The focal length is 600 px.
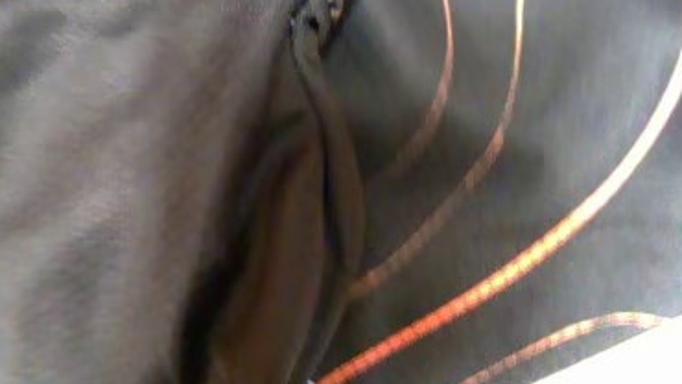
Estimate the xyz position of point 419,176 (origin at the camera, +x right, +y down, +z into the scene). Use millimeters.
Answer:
(12, -2, 96)

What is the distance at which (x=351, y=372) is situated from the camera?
0.330ft

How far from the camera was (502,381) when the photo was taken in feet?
0.332

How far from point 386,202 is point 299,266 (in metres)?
0.017

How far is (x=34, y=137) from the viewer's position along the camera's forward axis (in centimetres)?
9.9

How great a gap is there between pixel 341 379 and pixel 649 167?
56mm

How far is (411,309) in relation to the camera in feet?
0.326

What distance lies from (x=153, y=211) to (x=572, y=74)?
66mm

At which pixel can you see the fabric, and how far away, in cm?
(277, 264), 9.6 cm

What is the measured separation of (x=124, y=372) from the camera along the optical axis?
10.1cm

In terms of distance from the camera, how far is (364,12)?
9.3cm

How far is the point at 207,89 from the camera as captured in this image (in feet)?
0.306

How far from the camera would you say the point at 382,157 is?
9.6 centimetres

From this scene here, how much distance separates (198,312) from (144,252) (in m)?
0.014

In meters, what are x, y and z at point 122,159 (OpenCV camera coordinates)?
(-0.036, -0.005, 0.095)
